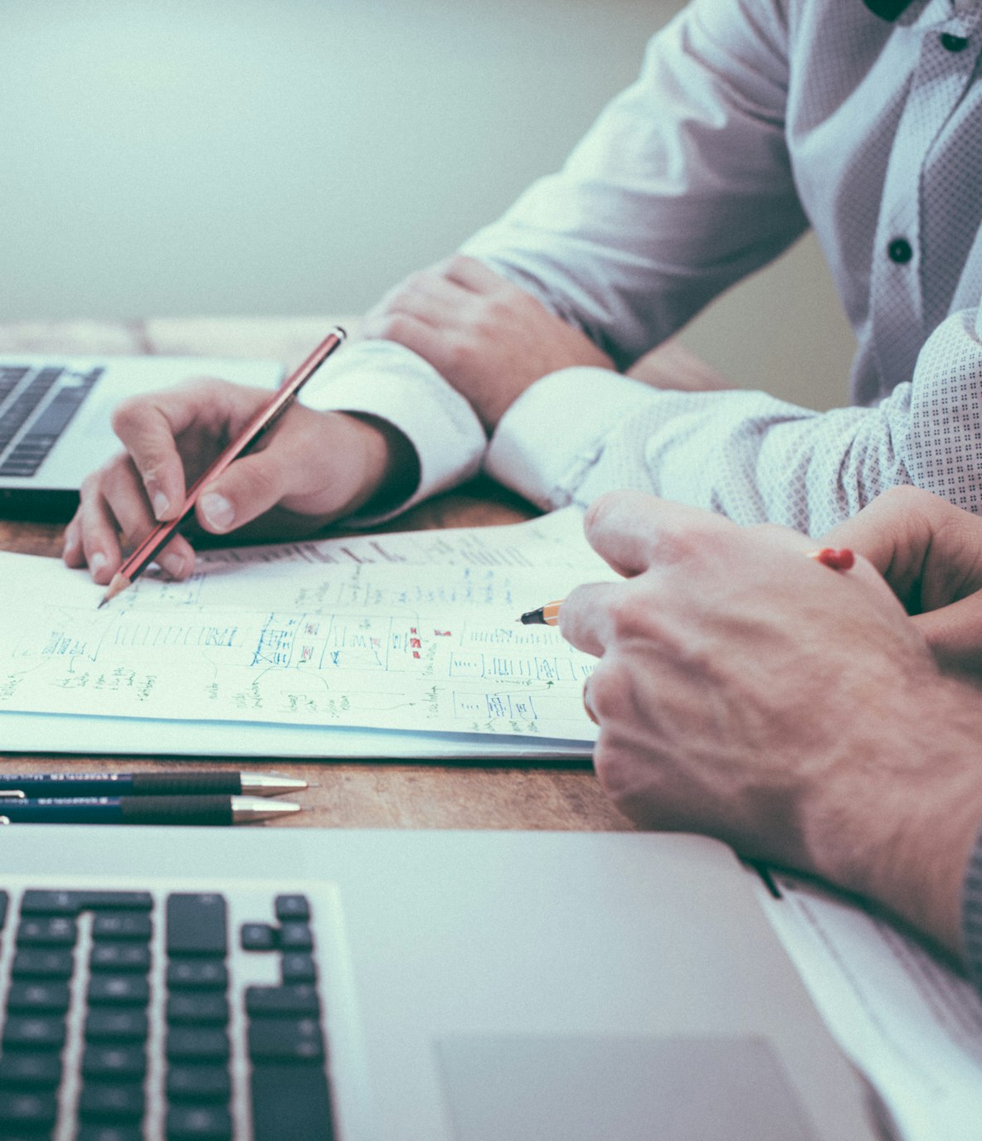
**What distance is there between the black keyboard key @ (82, 901) and the shirt cuff @ (406, 412)?**
32.6 centimetres

**What distance is there between the surface at (686, 819) and the surface at (723, 210)?**
46.6 centimetres

**What distance is there between the surface at (395, 692) and the surface at (932, 737)?**
17.2 centimetres

**Is the shirt cuff @ (406, 412) nearer to the camera than the black keyboard key @ (82, 901), or the other way round?**
The black keyboard key

**How far back from the lens is the surface at (686, 819)?**
46.7 centimetres

**From where the camera stands, is the surface at (395, 692) or the surface at (932, 737) closer?**
The surface at (932, 737)

